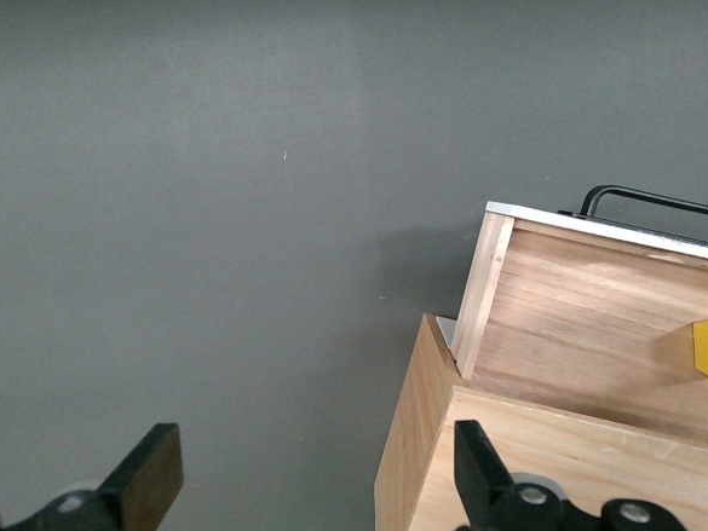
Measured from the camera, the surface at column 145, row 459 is 12.6 centimeters away.
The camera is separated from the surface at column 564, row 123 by 53.2 centimeters.
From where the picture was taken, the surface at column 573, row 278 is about 43.7 centimeters away.
